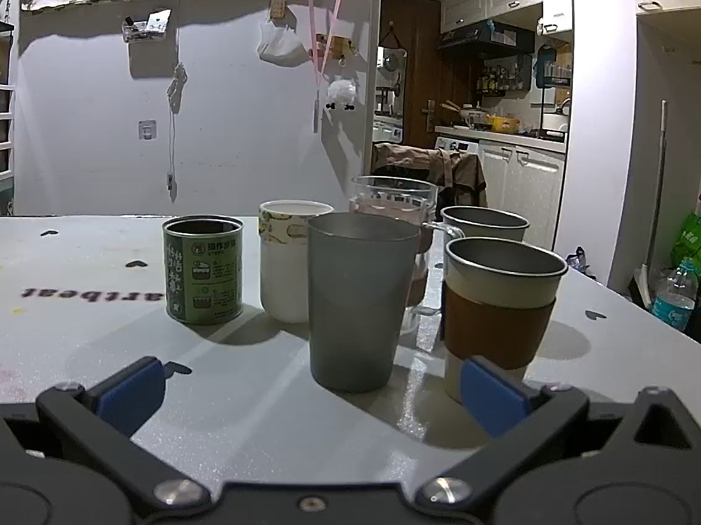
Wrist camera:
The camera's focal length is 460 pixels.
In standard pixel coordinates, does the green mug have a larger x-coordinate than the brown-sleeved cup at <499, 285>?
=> no
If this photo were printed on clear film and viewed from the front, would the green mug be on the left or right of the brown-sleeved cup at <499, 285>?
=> left
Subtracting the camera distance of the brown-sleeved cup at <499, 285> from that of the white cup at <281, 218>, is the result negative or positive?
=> positive
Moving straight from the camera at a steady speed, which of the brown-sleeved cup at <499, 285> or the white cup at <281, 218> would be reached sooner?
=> the brown-sleeved cup
